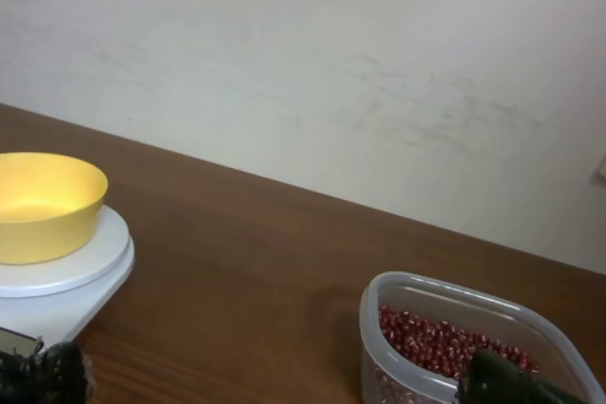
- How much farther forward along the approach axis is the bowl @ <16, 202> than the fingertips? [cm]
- 25.3 centimeters
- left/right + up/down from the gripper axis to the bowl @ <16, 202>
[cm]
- Left 23.5 centimeters; down 5.9 centimeters
